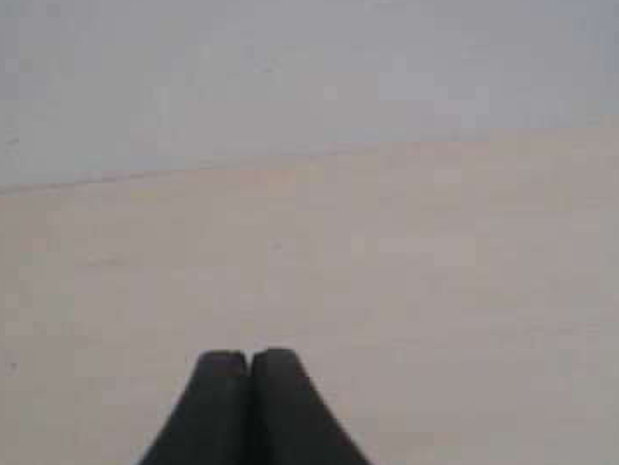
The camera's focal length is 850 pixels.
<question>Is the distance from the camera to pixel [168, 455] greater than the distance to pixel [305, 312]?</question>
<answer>no</answer>
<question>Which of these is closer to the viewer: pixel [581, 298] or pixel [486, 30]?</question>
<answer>pixel [581, 298]</answer>
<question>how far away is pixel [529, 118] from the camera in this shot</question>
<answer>710 mm</answer>
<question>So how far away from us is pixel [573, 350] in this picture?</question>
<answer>453 mm</answer>
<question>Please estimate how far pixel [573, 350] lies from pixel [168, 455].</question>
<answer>395 mm</answer>
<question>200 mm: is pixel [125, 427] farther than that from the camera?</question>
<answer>yes</answer>
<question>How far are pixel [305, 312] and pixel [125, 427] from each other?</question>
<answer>126 mm</answer>
